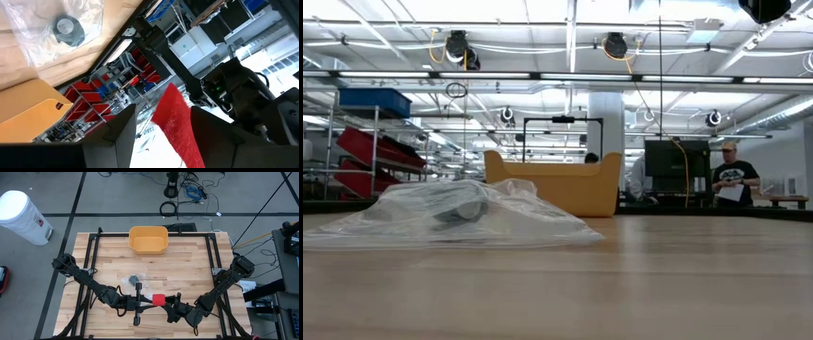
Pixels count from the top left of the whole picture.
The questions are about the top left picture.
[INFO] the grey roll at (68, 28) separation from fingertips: 0.343 m
